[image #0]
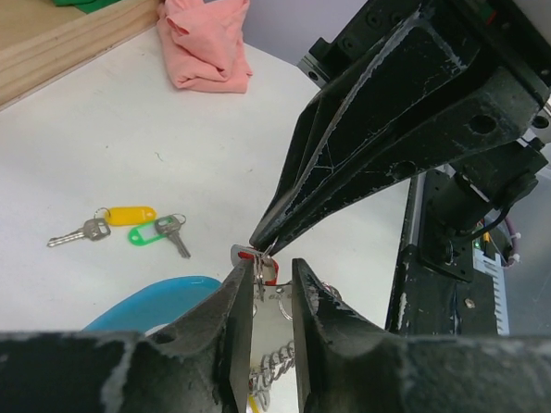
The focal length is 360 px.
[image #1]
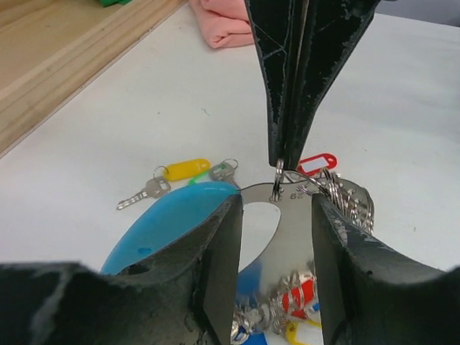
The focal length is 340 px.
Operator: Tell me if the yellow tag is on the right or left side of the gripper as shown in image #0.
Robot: Left
